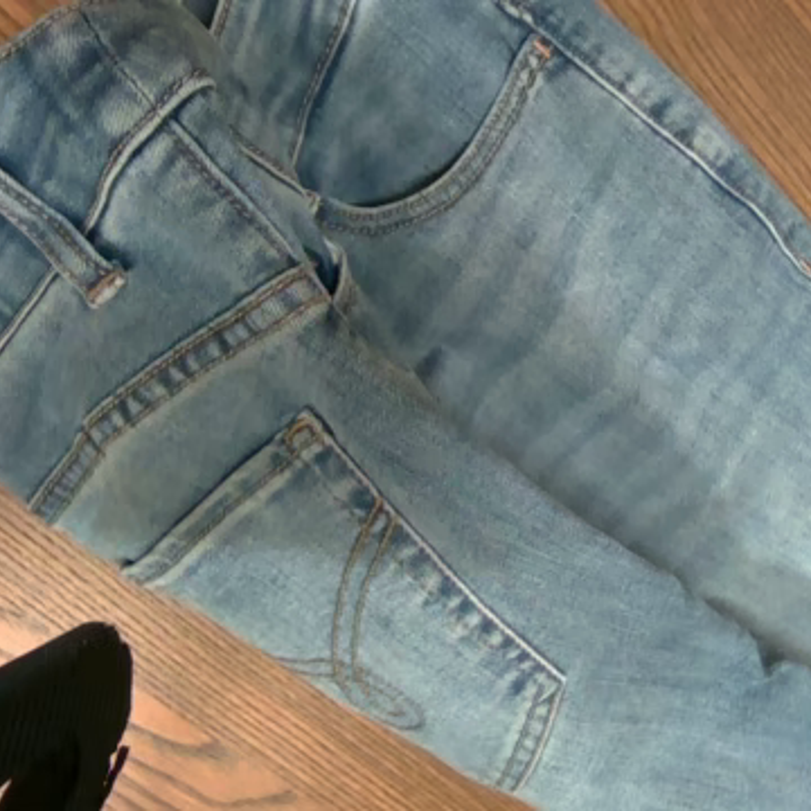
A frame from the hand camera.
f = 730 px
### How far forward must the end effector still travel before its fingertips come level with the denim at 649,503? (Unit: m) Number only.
0.195

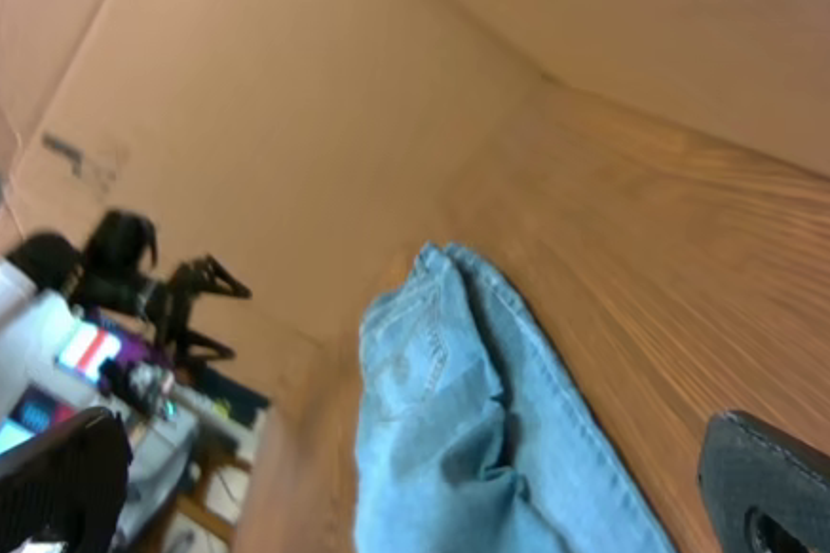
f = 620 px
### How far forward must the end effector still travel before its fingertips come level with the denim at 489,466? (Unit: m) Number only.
0.275

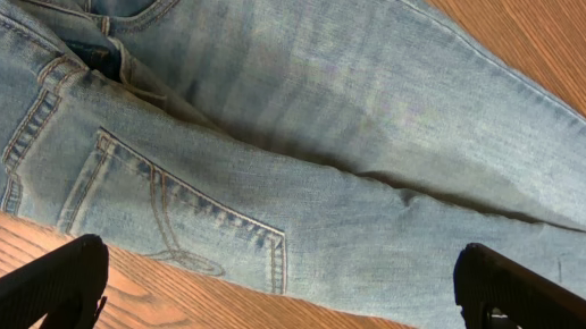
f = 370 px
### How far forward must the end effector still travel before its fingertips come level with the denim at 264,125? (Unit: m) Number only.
0.188

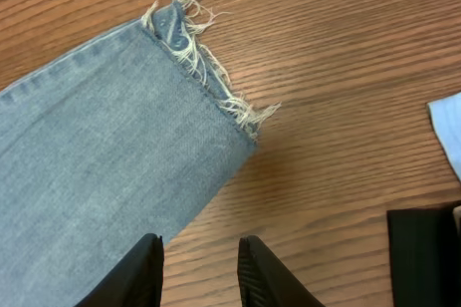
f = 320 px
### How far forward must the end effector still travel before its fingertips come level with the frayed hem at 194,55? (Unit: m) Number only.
0.182

